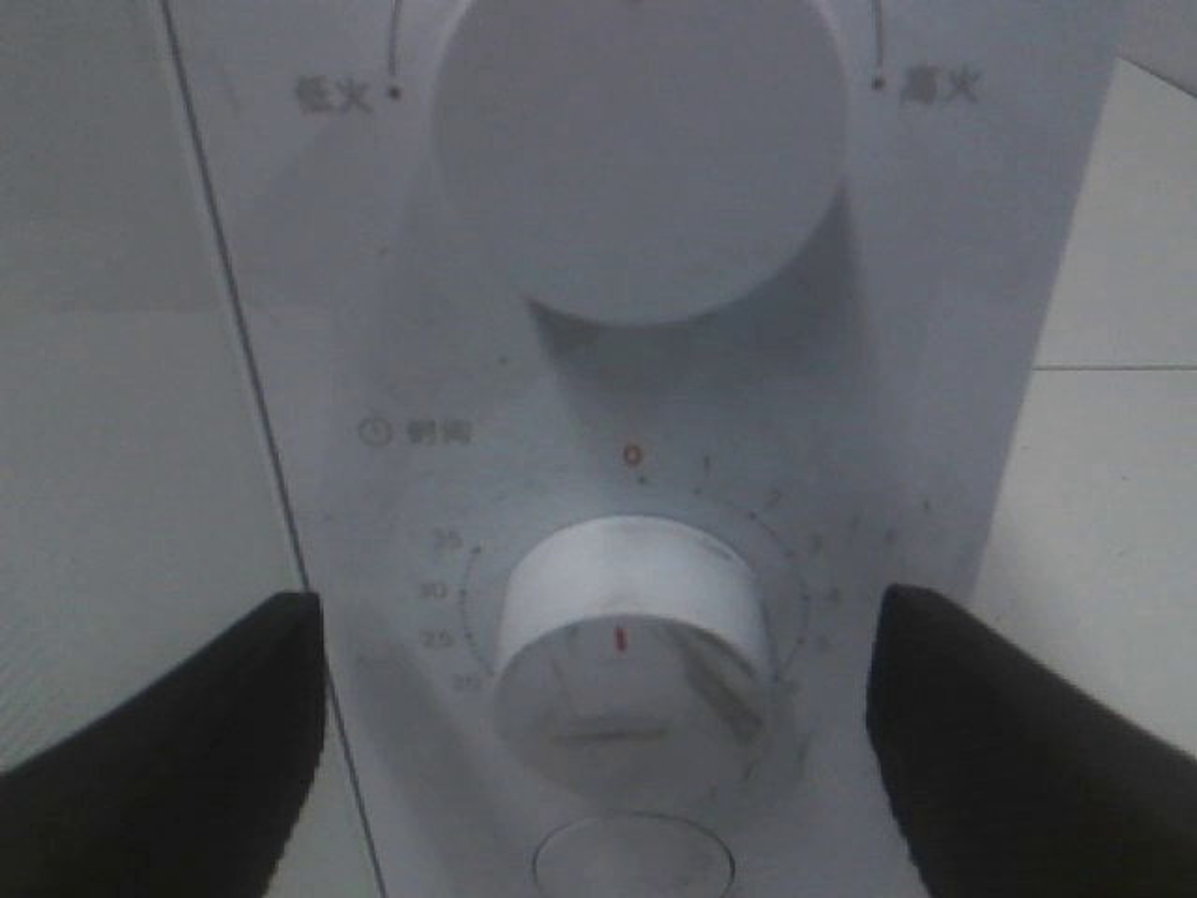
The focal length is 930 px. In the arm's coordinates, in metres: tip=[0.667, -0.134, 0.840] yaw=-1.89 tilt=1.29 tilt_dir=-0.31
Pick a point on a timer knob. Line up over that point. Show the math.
Timer knob: at (627, 655)
Where the gripper would land: (599, 654)
Gap right in the image ~ 0.003 m
Gap up in the image ~ -0.003 m
Image right, in the arm's axes = (cos(yaw), sin(yaw)) = (cos(-1.89), sin(-1.89)) = (-0.314, -0.949)
Image up, in the arm's axes = (-sin(yaw), cos(yaw)) = (0.949, -0.314)
Move = gap right * image right + gap up * image up = 0.003 * (-0.314, -0.949) + (-0.003) * (0.949, -0.314) = (-0.004, -0.002) m
New position = tip + move = (0.667, -0.134) + (-0.004, -0.002) = (0.663, -0.136) m
Distance to move = sqrt((-0.004)**2 + (-0.002)**2) = 0.004 m
Lined up already (within 0.02 m)? 0.004 < 0.02, so yes
